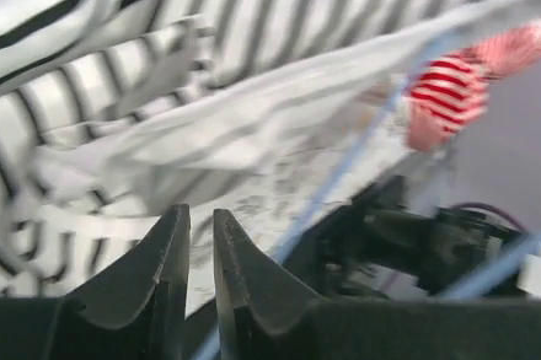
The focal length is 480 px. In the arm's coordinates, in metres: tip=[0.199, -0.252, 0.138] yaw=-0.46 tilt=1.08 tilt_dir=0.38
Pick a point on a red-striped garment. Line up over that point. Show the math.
Red-striped garment: at (453, 82)
Going straight down, the gripper lands at: (74, 189)
Error right in the image ≈ 0.268 m
Error up in the image ≈ 0.042 m
Image right, in the arm's axes = (cos(yaw), sin(yaw)) = (cos(-0.46), sin(-0.46)) = (0.896, -0.444)
Image up, in the arm's axes = (-sin(yaw), cos(yaw)) = (0.444, 0.896)
Move = error right × image right + error up × image up = 0.268 × (0.896, -0.444) + 0.042 × (0.444, 0.896) = (0.259, -0.081) m
New position = tip + move = (0.199, -0.252) + (0.259, -0.081) = (0.458, -0.333) m
Length of the move = √(0.259² + (-0.081)²) = 0.271 m
Lined up already (within 0.02 m)? 0.271 ≥ 0.02, so no
